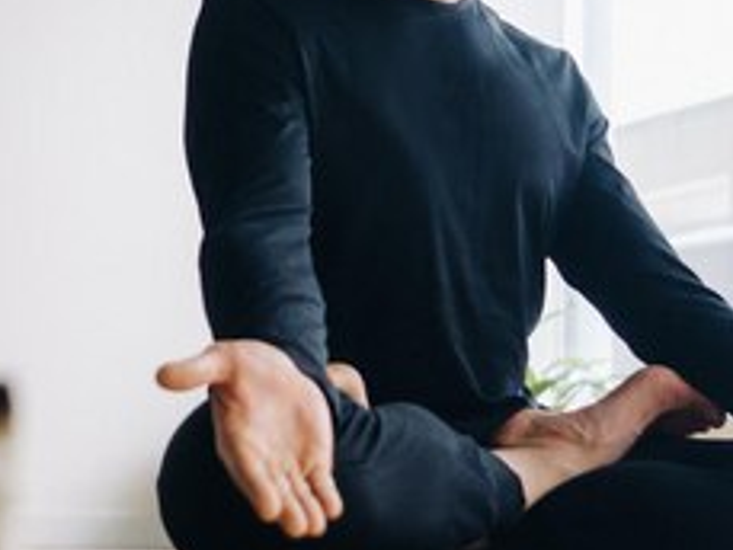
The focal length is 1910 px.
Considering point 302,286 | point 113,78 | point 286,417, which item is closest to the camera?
point 286,417

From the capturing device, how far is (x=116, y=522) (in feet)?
18.7

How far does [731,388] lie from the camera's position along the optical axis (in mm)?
2103

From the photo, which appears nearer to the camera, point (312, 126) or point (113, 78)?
point (312, 126)

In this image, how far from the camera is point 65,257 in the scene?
5.73 metres

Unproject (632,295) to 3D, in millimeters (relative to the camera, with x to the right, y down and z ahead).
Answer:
(317, 25, 2267)

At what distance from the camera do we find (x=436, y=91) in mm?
2178

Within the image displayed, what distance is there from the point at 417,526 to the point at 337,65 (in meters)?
0.55

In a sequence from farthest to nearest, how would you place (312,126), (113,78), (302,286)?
(113,78)
(312,126)
(302,286)

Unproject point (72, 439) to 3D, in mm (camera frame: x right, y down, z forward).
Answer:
(-868, 486, 5690)

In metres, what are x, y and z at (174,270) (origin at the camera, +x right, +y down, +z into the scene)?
(-0.59, -0.02, 5.92)

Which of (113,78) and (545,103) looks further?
(113,78)

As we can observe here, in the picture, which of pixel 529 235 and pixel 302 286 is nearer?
pixel 302 286

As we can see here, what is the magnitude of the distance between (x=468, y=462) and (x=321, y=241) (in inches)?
13.9

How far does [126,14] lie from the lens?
5930 mm

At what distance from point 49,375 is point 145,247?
19.7 inches

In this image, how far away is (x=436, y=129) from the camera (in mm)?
2161

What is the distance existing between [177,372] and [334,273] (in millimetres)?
871

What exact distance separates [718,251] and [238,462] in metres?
4.36

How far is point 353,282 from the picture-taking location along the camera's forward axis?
213 centimetres

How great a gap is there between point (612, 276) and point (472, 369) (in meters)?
0.24

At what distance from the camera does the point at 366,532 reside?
5.98 feet

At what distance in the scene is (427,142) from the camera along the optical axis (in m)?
2.15
